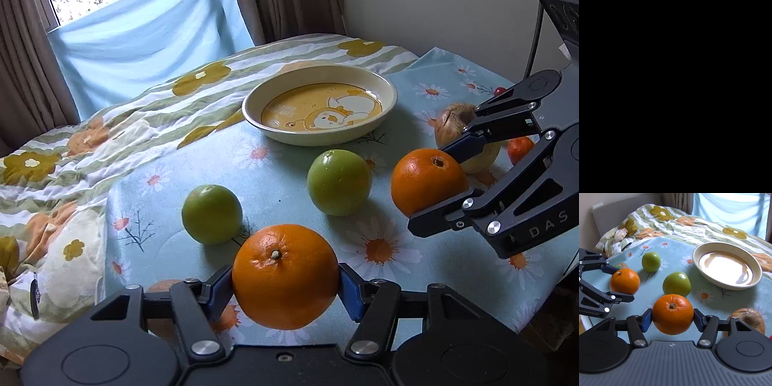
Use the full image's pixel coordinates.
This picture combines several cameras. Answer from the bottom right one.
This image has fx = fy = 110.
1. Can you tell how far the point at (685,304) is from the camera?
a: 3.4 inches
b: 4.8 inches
b
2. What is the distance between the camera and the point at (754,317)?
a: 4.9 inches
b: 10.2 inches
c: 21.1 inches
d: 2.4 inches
a
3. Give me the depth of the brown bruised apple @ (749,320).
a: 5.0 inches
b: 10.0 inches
a
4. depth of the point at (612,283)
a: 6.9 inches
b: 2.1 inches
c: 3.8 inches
a
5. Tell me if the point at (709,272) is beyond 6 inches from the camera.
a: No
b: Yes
b
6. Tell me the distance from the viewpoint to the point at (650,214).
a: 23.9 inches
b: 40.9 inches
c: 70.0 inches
b
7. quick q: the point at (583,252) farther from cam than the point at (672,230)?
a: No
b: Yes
a
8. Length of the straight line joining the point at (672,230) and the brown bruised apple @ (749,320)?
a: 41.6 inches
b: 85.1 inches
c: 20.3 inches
a
